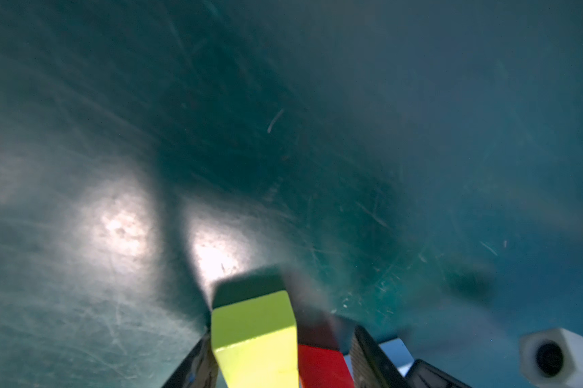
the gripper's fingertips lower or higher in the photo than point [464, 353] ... higher
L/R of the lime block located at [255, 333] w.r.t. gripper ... left
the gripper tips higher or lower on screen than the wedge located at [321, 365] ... higher
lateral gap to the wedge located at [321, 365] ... right by 2cm
